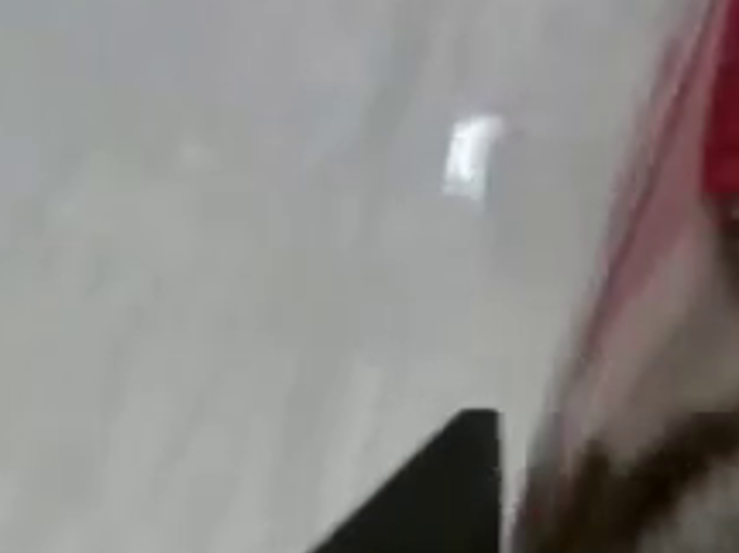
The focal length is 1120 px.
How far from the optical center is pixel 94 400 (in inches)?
7.68

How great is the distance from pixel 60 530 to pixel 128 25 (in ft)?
0.338

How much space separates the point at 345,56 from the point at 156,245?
0.054 metres

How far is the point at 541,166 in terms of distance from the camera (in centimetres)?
20.9

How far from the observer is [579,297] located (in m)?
0.196

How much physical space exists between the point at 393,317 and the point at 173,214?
4.6 centimetres

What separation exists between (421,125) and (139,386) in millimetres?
71

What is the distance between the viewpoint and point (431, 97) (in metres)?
0.218

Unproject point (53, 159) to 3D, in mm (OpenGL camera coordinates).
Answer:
(-60, 22, -219)

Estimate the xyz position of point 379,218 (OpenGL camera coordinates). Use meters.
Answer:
(0.002, 0.011, -0.207)

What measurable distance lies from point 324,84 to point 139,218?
0.044 m

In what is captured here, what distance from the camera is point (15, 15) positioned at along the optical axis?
236 mm

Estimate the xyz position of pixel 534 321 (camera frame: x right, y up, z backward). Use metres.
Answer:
(0.029, -0.008, -0.194)

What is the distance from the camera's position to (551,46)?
0.726 feet

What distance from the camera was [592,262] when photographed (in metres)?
0.199

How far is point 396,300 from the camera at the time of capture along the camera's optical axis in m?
0.199

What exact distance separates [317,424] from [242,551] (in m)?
0.024

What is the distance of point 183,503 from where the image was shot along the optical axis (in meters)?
0.186
